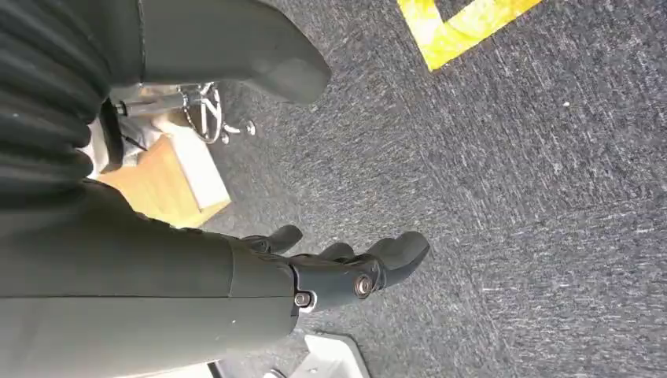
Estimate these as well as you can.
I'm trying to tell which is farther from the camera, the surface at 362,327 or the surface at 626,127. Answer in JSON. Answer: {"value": "surface at 362,327"}
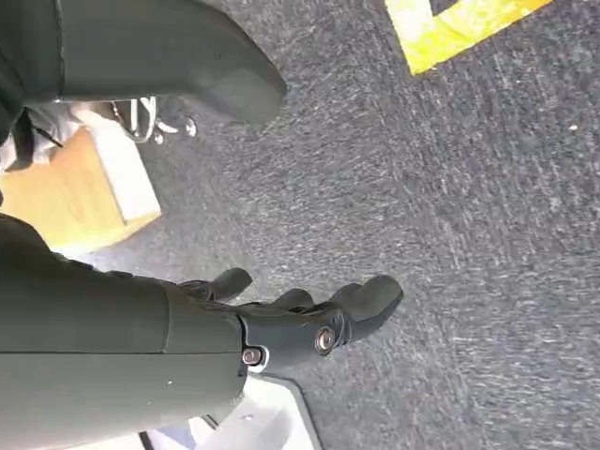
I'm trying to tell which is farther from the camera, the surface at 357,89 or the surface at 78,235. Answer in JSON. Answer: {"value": "surface at 78,235"}
